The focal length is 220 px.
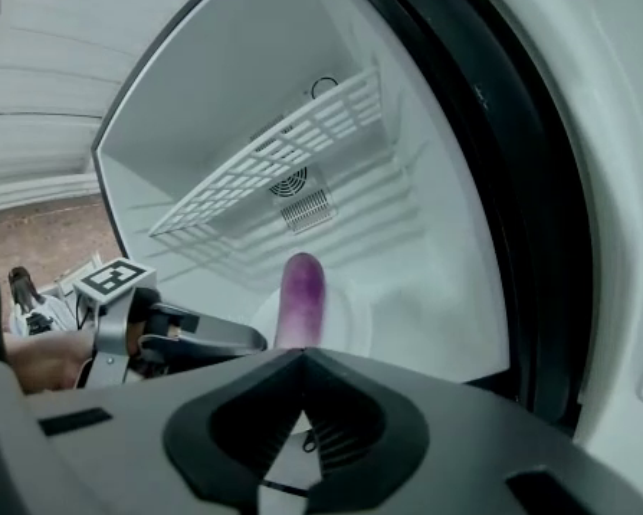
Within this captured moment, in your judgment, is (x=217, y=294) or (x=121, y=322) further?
(x=217, y=294)

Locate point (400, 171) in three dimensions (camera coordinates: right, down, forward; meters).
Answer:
(0.121, -0.128, 0.307)

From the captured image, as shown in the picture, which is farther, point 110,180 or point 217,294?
point 217,294

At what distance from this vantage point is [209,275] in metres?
0.362

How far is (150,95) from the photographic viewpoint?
0.189 metres

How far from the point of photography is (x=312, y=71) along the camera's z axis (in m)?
0.276

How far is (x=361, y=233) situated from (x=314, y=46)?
0.293 metres

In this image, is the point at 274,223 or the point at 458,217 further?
the point at 274,223

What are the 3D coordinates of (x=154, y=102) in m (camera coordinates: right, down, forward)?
(-0.220, -0.205, 0.203)

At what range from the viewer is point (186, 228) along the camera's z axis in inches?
13.47

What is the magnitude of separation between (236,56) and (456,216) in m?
0.310

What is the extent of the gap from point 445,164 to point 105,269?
317 millimetres

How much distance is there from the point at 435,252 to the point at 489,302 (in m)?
0.188

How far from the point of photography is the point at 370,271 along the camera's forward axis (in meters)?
0.373

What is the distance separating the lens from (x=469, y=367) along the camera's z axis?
158 mm

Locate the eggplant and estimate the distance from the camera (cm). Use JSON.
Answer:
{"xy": [302, 297], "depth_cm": 18.8}

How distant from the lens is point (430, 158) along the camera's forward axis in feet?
0.504

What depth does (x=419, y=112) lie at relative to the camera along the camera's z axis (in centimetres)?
12.6
